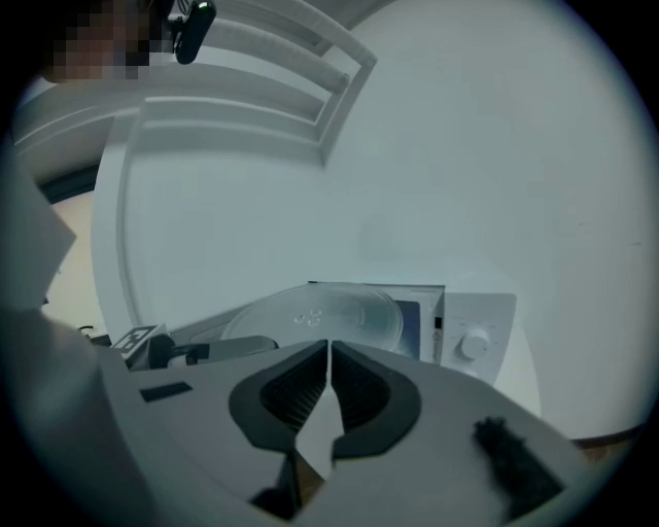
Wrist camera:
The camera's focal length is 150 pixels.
> Point (340, 357) to point (192, 261), how far?
A: 0.579 m
B: 0.335 m
C: 1.732 m
D: 1.002 m
A
> i need the depth for point (192, 261)
A: 0.420 m
B: 0.654 m
A
> What's the difference between how far point (193, 190) is and how far point (340, 357) is from the camera?
A: 1.005 m
B: 1.752 m
C: 0.331 m
D: 0.577 m
C
